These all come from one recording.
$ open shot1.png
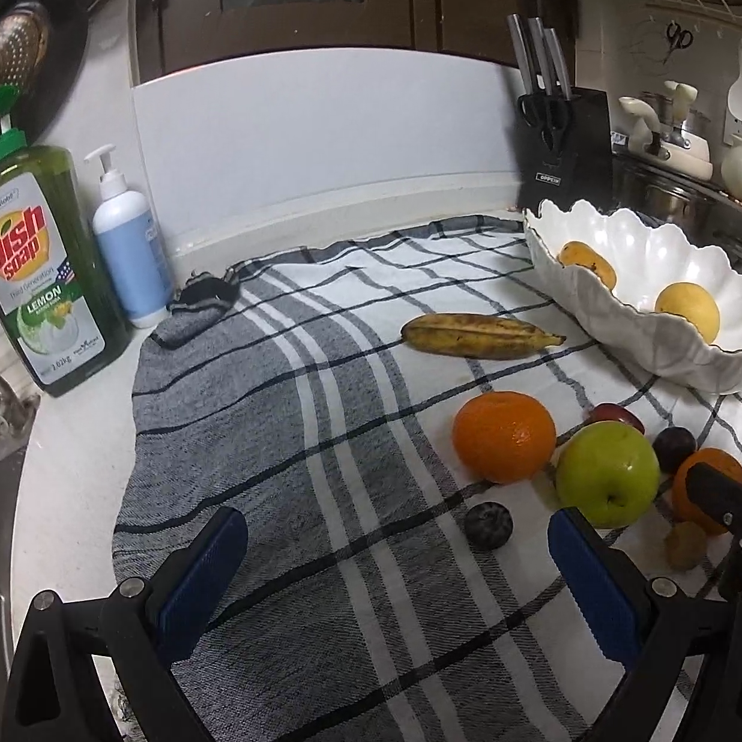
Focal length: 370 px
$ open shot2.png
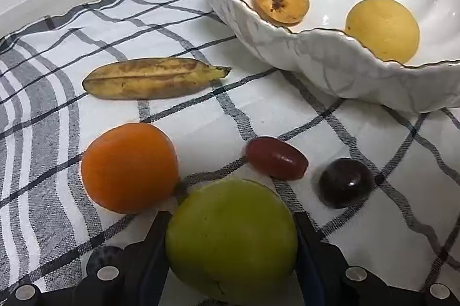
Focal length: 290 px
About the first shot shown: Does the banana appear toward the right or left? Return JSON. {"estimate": "right"}
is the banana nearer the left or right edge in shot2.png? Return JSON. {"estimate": "left"}
